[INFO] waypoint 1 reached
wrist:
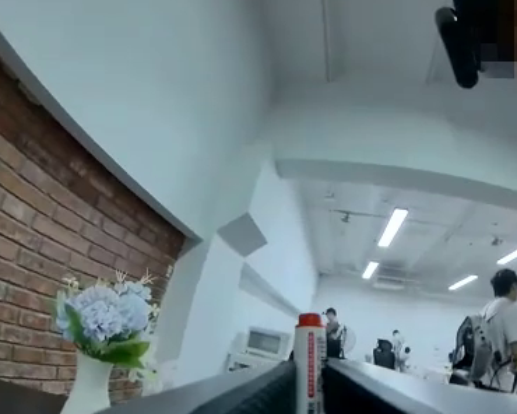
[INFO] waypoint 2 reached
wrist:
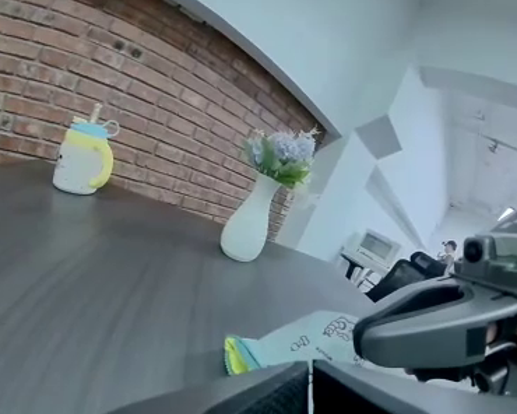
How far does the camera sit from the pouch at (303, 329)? Approximately 0.22 m.
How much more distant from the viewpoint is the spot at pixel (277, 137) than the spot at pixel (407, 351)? Approximately 0.34 m.
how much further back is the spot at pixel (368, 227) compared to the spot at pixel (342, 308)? Approximately 1.87 m.
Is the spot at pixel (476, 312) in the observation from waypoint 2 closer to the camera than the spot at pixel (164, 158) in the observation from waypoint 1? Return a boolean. True
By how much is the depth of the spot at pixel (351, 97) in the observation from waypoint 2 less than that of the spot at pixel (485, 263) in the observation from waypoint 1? 1.79 m.
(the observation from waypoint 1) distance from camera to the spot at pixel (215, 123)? Approximately 1.31 m.
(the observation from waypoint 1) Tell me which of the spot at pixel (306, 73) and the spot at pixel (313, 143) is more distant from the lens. The spot at pixel (306, 73).
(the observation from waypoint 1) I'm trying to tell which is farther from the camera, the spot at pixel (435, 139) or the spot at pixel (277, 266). The spot at pixel (277, 266).
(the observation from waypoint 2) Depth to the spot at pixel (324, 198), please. Approximately 1.29 m.
